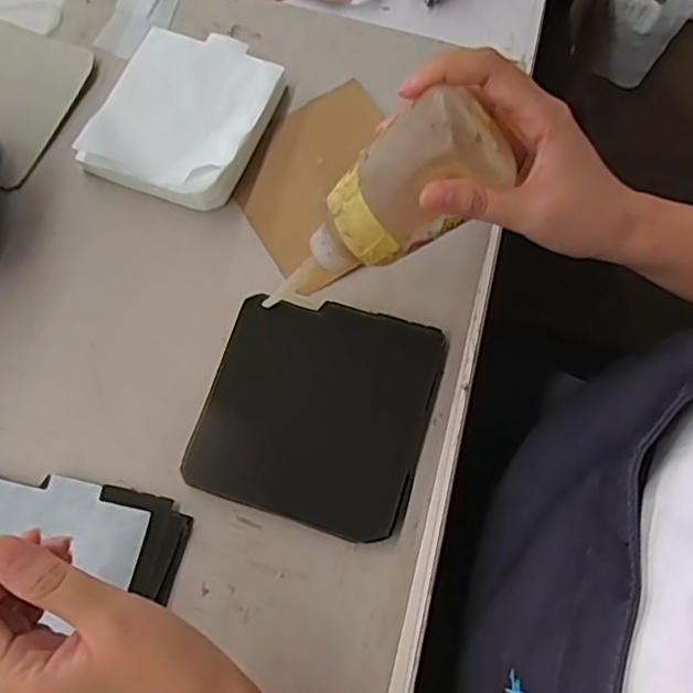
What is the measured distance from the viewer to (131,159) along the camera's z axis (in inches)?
17.14

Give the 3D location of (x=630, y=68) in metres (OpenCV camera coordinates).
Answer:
(0.270, -0.264, 0.609)

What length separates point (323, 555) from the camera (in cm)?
37.8

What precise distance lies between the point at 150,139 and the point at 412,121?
21.6cm

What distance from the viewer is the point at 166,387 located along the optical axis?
414 millimetres

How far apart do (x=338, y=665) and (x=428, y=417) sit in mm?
153

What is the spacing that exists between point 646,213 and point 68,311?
0.359 metres

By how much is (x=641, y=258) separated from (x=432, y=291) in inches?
5.19

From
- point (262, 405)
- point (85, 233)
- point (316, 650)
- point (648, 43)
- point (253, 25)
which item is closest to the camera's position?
point (316, 650)

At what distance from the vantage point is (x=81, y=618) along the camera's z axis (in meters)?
0.266

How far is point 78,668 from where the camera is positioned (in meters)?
0.262

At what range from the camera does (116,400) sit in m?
0.409

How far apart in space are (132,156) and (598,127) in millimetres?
509

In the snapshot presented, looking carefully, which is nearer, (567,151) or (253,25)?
(567,151)

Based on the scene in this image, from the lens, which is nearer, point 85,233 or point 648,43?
point 85,233

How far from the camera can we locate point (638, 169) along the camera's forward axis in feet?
2.426

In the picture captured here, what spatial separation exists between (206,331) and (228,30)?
0.248 m

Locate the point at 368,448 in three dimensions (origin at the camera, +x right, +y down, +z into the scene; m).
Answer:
(0.013, 0.063, 0.397)

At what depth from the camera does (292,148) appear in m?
0.467

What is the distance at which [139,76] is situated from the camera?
0.458 metres

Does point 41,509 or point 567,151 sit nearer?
point 567,151

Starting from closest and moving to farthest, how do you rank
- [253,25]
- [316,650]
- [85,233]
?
[316,650]
[85,233]
[253,25]

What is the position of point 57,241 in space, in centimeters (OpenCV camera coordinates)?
(-19.9, -7.3, 44.1)
